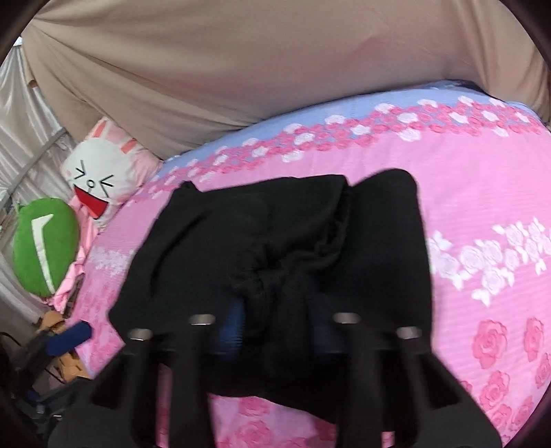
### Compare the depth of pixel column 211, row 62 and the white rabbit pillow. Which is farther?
The white rabbit pillow, I'd say.

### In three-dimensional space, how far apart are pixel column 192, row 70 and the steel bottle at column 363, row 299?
There isn't a steel bottle in this view.

